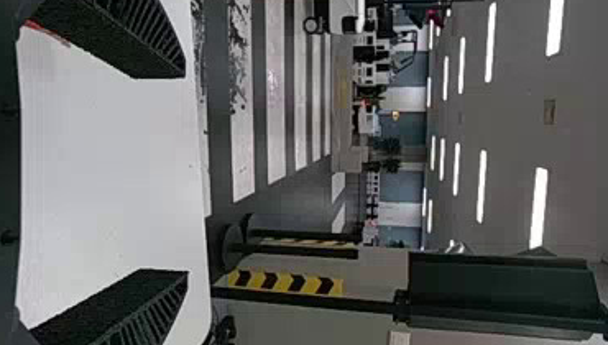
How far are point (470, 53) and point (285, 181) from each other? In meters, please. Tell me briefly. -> Point (470, 53) and point (285, 181) are 5.52 meters apart.
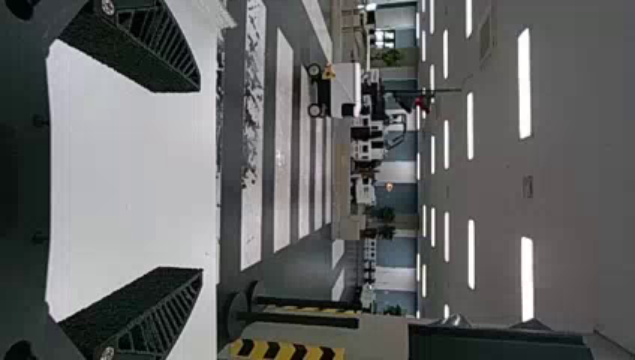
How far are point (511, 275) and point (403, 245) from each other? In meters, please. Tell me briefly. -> Point (511, 275) and point (403, 245) are 8.76 meters apart.
